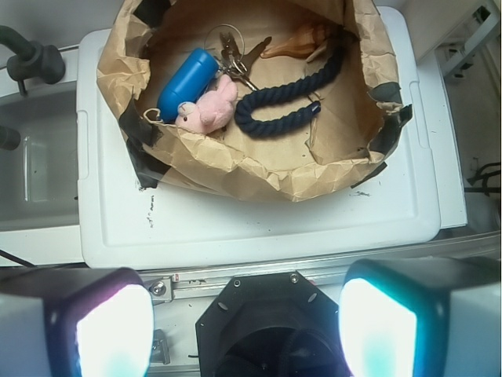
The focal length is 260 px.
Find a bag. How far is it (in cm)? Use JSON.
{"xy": [335, 152], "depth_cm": 28.7}
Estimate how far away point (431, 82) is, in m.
0.297
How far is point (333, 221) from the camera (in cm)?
28.1
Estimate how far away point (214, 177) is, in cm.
18.8
